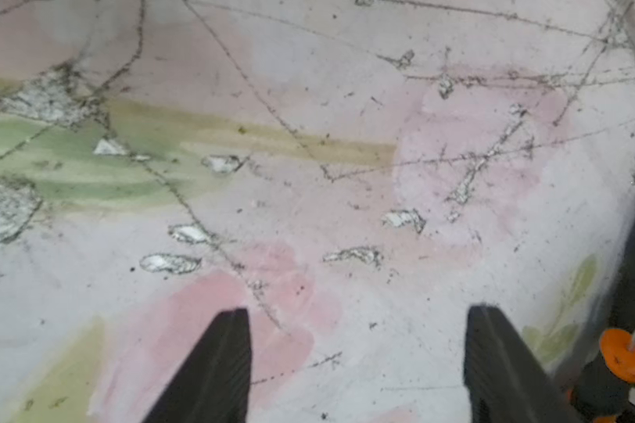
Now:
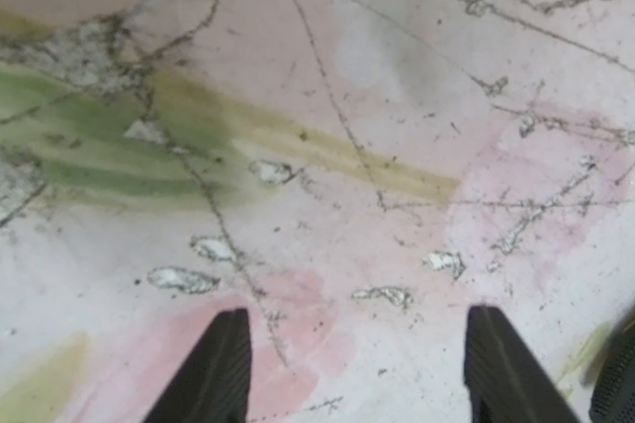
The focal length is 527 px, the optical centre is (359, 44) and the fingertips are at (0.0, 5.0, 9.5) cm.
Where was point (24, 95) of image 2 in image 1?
[11, 135]
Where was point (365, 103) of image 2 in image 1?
[288, 94]
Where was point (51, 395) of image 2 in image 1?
[84, 372]
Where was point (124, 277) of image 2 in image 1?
[121, 266]
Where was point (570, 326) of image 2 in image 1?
[553, 263]
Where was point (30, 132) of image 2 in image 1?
[21, 162]
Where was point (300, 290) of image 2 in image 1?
[275, 260]
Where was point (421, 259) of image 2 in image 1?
[381, 219]
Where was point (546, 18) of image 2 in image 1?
out of view
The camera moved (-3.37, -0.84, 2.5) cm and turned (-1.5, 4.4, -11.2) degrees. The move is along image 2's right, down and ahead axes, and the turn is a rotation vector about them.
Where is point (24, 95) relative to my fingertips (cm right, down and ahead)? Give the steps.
In image 1: (11, 135)
Lens distortion: small
Corrected for the turn = (11, 135) rotated by (1.5, -4.4, 11.2) degrees = (-60, 49)
Shift in x = -60 − 24 = -84 px
Pixels from centre = -60 − 359 = -419 px
Depth = (focal length × move right − pixels from centre × move ahead) ÷ shift = (527 × (-3.37) − (-419) × 2.5) ÷ (-84) = (-1775.99 − (-1047.5)) ÷ (-84) = -728.49 ÷ (-84) = 8.7 cm
Right of the camera = (x − centre x) × depth ÷ focal length = (24 − 359) × 8.7 ÷ 527 = -5.5 cm
Down from the camera = (y − centre y) × depth ÷ focal length = (95 − 44) × 8.7 ÷ 527 = 0.8 cm
Offset = (right, down, depth) − fingertips = (-5.5, 0.8, 8.7) − (0.0, 5.0, 9.5) = (-5.5, -4.2, -0.8) cm
If I closed now, would that point be between the fingertips? no
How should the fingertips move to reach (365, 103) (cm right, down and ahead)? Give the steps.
In image 1: (288, 94)
Lens distortion: small
Corrected for the turn = (288, 94) rotated by (1.5, -4.4, 11.2) degrees = (240, 62)
Shift in x = 240 − 365 = -125 px
Pixels from centre = 240 − 359 = -119 px
Depth = (focal length × move right − pixels from centre × move ahead) ÷ shift = (527 × (-3.37) − (-119) × 2.5) ÷ (-125) = (-1775.99 − (-297.5)) ÷ (-125) = -1478.49 ÷ (-125) = 11.8 cm
Right of the camera = (x − centre x) × depth ÷ focal length = (365 − 359) × 11.8 ÷ 527 = 0.1 cm
Down from the camera = (y − centre y) × depth ÷ focal length = (103 − 44) × 11.8 ÷ 527 = 1.3 cm
Offset = (right, down, depth) − fingertips = (0.1, 1.3, 11.8) − (0.0, 5.0, 9.5) = (0.1, -3.7, 2.3) cm
If I closed now, would that point be between the fingertips? no
